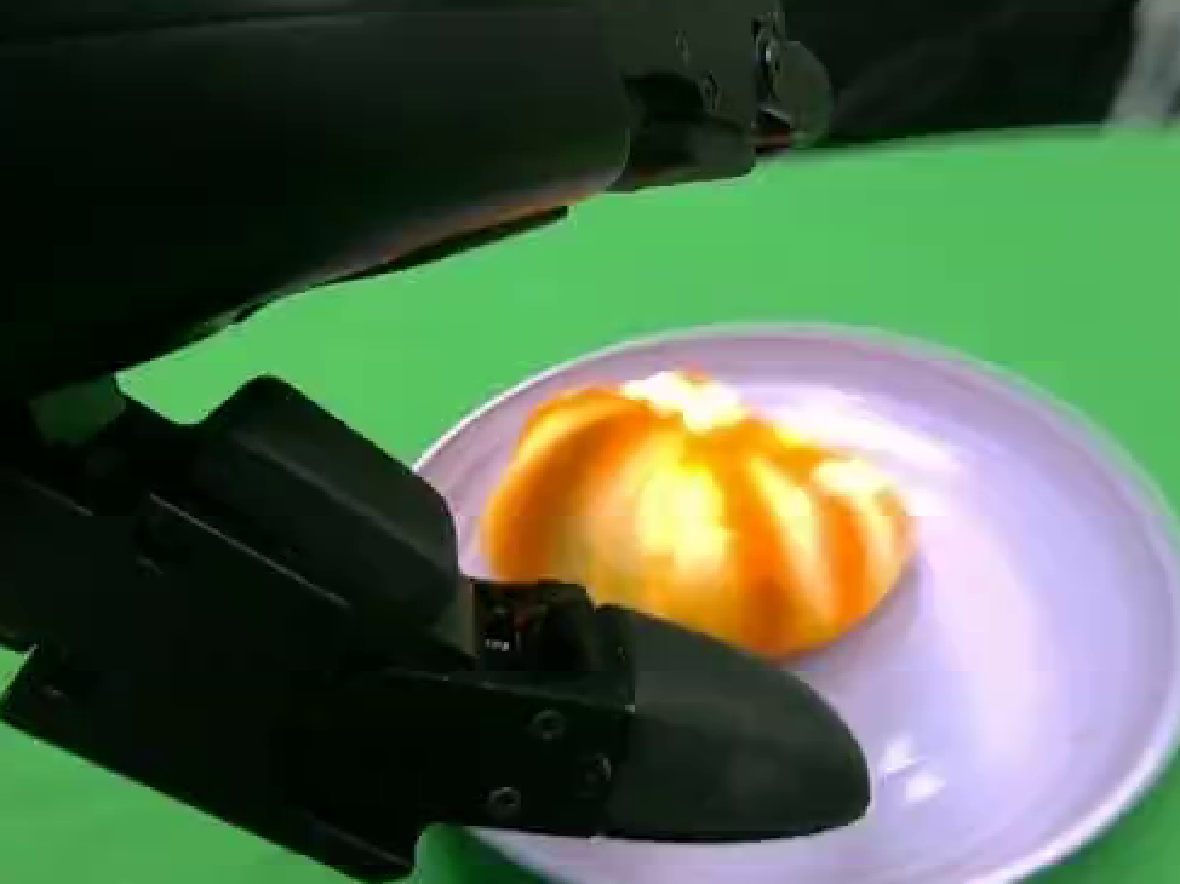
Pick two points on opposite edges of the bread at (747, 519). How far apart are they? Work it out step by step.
Actual span ≈ 10.5 cm
Endpoints: (512, 453), (908, 564)
Span in pixels = √((908 - 512)² + (564 - 453)²) = 411 px
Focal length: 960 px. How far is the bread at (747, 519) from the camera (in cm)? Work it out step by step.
Depth = focal length · actual span / span in pixels = 960 · 10.5 / 411 = 24.5 cm
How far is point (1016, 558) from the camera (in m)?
0.250
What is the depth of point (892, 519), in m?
0.246
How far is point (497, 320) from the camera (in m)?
0.397
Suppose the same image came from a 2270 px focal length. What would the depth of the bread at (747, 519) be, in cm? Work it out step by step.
Depth = focal length · actual span / span in pixels = 2270 · 10.5 / 411 = 58.0 cm
